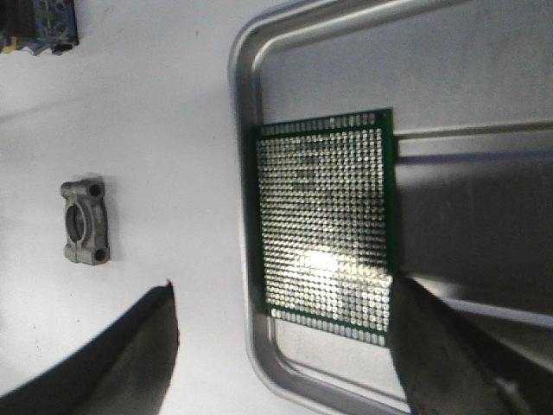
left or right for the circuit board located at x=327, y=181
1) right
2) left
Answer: 1
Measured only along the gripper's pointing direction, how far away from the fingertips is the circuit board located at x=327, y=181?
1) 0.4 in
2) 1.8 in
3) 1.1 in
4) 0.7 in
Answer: 2
